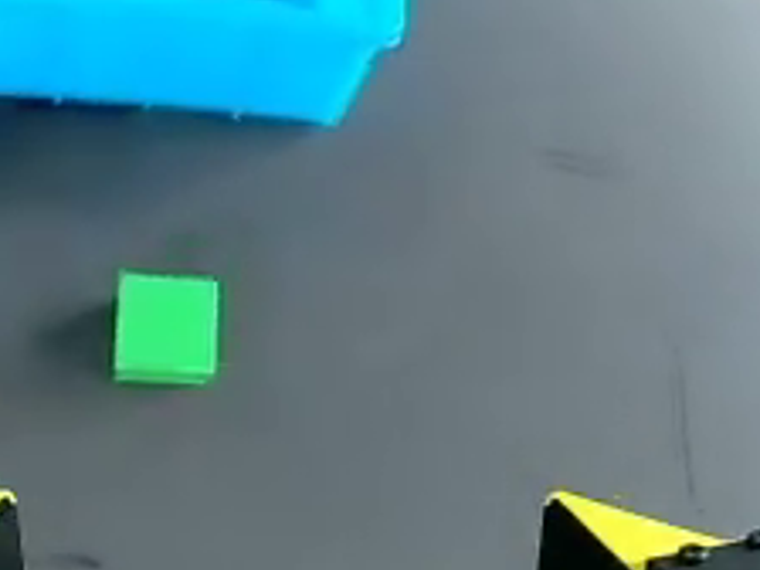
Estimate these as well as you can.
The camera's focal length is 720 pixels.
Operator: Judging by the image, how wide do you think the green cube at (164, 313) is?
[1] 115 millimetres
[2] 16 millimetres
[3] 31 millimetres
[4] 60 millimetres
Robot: 3
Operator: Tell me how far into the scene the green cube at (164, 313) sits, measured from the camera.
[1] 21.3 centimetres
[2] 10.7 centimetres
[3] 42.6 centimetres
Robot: 1
